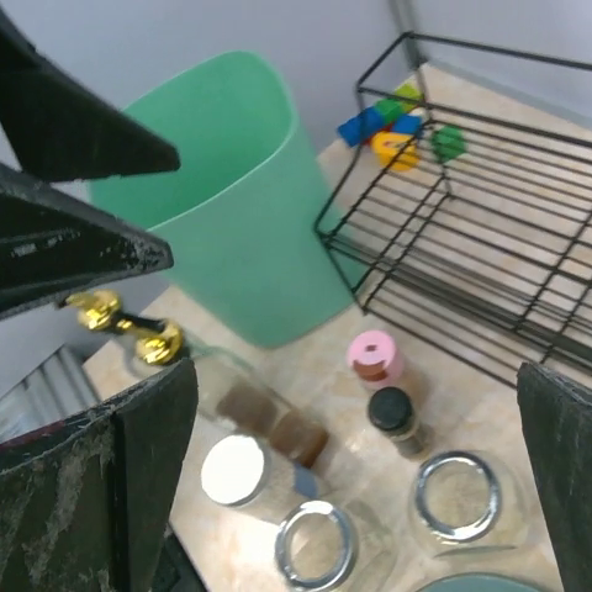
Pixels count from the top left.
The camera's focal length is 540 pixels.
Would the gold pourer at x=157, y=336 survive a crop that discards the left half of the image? no
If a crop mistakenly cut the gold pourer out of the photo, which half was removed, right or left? left
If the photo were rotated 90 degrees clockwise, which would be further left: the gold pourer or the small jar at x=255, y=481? the small jar
